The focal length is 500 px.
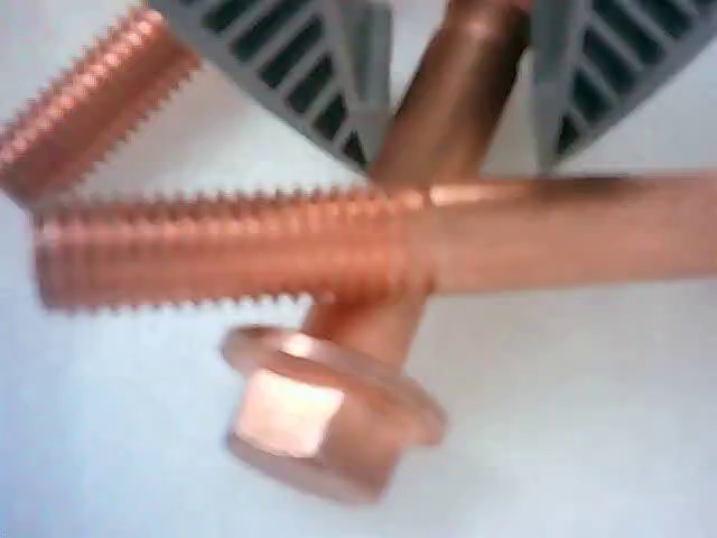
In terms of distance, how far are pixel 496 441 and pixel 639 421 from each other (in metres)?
0.040

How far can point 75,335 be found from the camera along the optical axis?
0.136m

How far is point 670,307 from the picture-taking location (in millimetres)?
132

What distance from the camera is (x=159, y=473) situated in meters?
0.151

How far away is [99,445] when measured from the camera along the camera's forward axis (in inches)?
5.81

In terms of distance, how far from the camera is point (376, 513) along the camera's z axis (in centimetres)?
15.5

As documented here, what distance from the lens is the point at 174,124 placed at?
0.391 feet

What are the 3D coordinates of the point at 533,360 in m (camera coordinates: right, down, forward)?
(0.048, 0.025, 0.137)

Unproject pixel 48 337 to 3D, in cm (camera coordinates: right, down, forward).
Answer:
(-8.3, 1.8, 13.6)

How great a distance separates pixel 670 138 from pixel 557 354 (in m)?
0.060

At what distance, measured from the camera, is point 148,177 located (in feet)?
0.404

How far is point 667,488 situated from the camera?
5.92 inches
